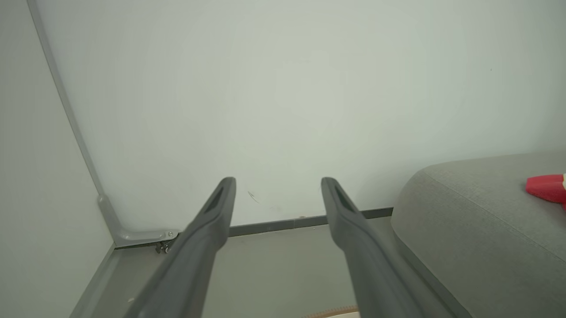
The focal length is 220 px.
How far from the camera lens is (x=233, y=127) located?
2.366 feet

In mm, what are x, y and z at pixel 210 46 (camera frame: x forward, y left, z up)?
(619, 213, 361)

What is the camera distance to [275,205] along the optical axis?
871 millimetres

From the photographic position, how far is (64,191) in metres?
0.566

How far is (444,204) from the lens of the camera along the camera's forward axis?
548 millimetres

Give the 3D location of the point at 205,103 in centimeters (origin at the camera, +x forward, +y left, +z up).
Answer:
(67.9, 24.7, 20.9)

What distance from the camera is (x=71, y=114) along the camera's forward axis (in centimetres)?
61.9

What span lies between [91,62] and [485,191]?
110.1 cm

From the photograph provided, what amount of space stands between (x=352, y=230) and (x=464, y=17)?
97.7cm

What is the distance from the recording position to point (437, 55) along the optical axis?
711 millimetres

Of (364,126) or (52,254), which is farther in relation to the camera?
(364,126)

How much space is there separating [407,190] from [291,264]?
465mm

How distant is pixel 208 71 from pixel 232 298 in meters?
0.696

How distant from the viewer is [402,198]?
697 mm

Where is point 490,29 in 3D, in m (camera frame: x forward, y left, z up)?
(0.693, -0.720, 0.487)

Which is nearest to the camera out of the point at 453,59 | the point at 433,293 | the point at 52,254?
the point at 52,254

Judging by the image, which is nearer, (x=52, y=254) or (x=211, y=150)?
(x=52, y=254)

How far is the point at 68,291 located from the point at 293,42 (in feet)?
3.038

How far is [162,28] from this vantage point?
584 mm

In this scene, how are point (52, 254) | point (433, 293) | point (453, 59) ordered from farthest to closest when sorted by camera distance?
point (453, 59), point (433, 293), point (52, 254)

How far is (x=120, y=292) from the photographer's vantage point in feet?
2.143

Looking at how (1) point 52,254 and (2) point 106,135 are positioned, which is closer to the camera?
(1) point 52,254

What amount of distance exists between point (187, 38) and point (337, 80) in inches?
18.64
